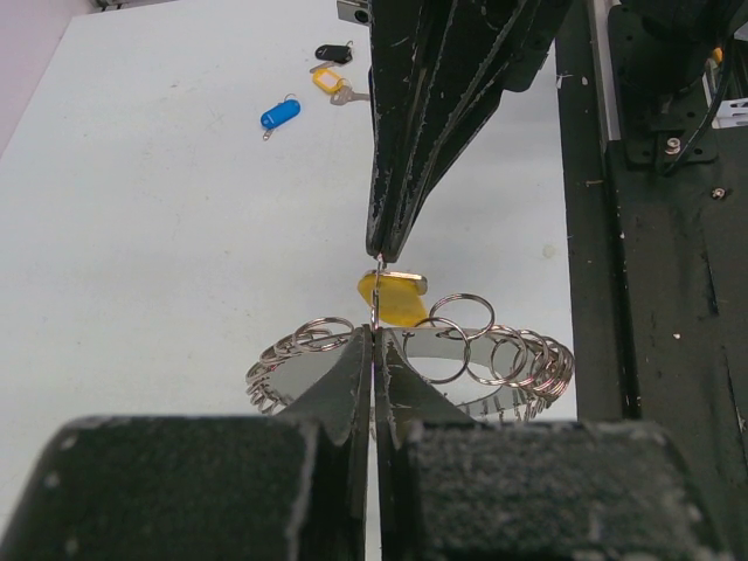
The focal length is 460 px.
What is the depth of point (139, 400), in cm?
42.2
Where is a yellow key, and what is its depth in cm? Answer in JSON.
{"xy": [394, 299], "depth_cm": 16.7}
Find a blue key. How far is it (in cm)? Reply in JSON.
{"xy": [278, 113], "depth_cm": 51.3}
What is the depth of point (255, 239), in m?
0.464
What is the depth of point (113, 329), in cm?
45.8
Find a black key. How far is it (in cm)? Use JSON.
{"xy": [333, 53], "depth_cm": 54.0}
